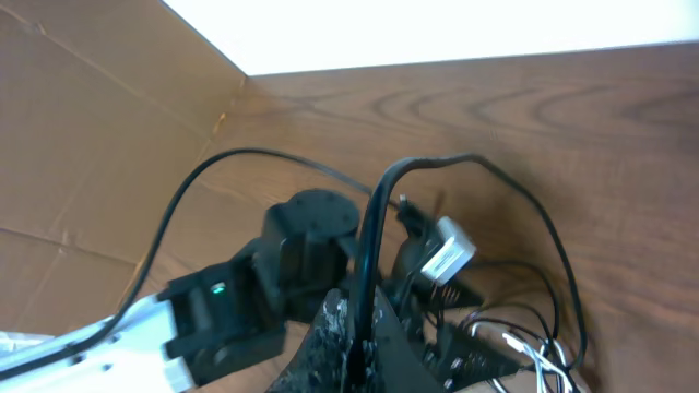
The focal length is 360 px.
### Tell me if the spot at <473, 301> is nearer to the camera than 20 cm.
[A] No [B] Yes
A

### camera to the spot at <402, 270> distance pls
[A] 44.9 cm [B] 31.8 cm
B

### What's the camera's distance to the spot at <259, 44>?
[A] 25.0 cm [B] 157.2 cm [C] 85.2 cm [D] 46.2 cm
C

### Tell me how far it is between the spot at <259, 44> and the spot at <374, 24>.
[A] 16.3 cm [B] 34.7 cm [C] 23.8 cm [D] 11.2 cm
B

